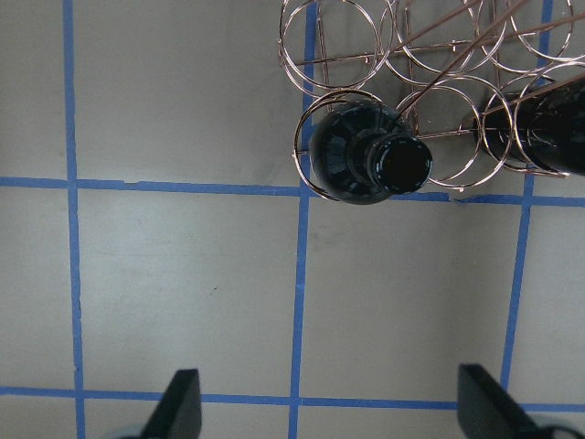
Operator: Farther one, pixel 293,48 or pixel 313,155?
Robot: Pixel 293,48.
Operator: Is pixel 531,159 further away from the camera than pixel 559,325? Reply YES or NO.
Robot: NO.
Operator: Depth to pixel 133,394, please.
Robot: 47.9 centimeters.
